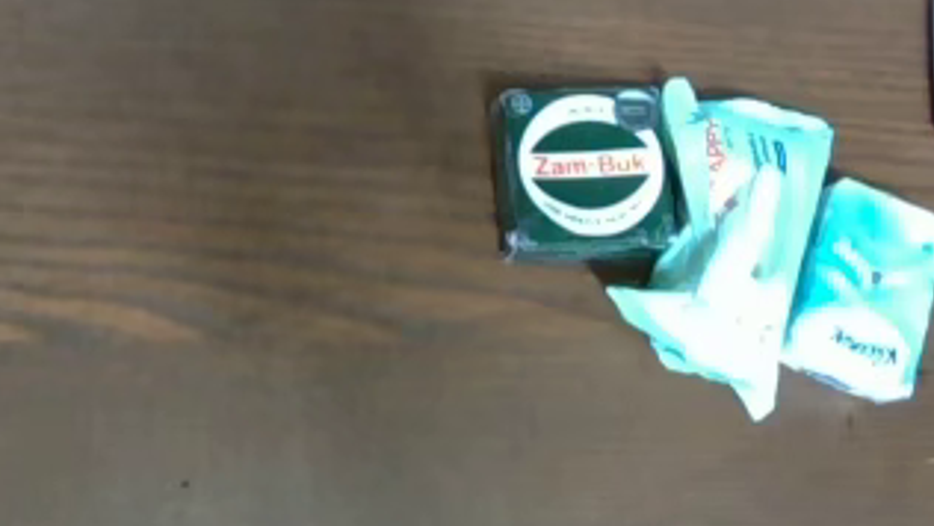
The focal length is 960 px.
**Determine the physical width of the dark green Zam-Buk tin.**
0.064 metres.

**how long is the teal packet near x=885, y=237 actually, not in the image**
0.078 metres.

